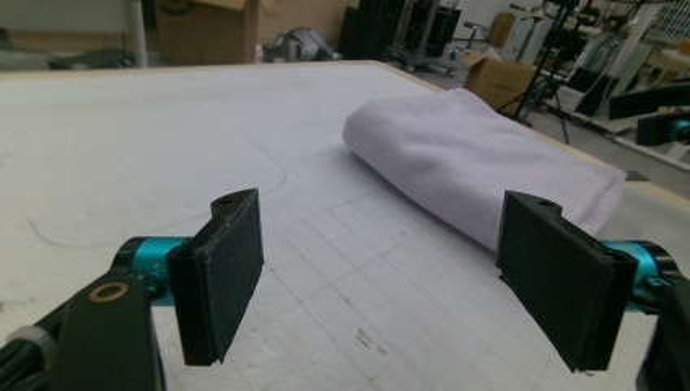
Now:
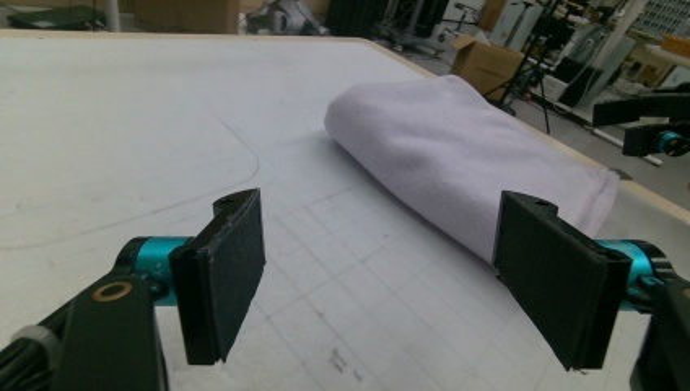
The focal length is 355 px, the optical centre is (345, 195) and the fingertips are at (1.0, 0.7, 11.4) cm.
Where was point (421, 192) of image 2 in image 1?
[433, 193]
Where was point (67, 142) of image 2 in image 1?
[121, 160]
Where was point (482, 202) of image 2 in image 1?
[490, 199]
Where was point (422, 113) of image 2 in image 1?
[432, 123]
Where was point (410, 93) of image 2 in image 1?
[421, 106]
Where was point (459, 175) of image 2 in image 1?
[468, 175]
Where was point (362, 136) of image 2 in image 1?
[376, 145]
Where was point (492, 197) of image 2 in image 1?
[499, 195]
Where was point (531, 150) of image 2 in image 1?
[538, 153]
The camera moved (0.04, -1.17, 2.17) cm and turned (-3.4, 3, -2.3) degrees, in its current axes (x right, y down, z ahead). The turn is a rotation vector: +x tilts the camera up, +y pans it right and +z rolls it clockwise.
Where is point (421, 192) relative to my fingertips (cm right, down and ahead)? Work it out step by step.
Same point in image 1: (433, 193)
Lens distortion: small
Without the rotation = (433, 193) rotated by (3.4, -3, 2.3) degrees = (414, 175)
Shift in y = 175 - 192 = -17 px
Pixels from centre = 175 - 195 = -20 px
Depth = (focal length * move down - pixels from centre * move ahead) / shift = (355 * (-1.17) - (-20) * 2.17) / (-17) = (-415.35 - (-43.4)) / (-17) = -371.95 / (-17) = 21.9 cm
Right of the camera = (x - centre x) * depth / focal length = (421 - 345) * 21.9 / 355 = 4.7 cm
Down from the camera = (y - centre y) * depth / focal length = (192 - 195) * 21.9 / 355 = -0.2 cm
Offset = (right, down, depth) - fingertips = (4.7, -0.2, 21.9) - (1.0, 0.7, 11.4) = (3.7, -0.9, 10.5) cm
If I closed now, would that point be between the fingertips? no
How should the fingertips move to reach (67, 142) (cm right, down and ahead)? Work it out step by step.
Same point in image 1: (121, 160)
Lens distortion: small
Without the rotation = (121, 160) rotated by (3.4, -3, 2.3) degrees = (94, 127)
Shift in x = 94 - 67 = 27 px
Pixels from centre = 94 - 345 = -251 px
Depth = (focal length * move right - pixels from centre * move ahead) / shift = (355 * 0.04 - (-251) * 2.17) / 27 = (14.2 - (-544.67)) / 27 = 558.87 / 27 = 20.7 cm
Right of the camera ~ -16.4 cm
Down from the camera ~ -3.1 cm
Offset = (right, down, depth) - fingertips = (-16.4, -3.1, 20.7) - (1.0, 0.7, 11.4) = (-17.4, -3.8, 9.3) cm
If I closed now, would that point be between the fingertips? no
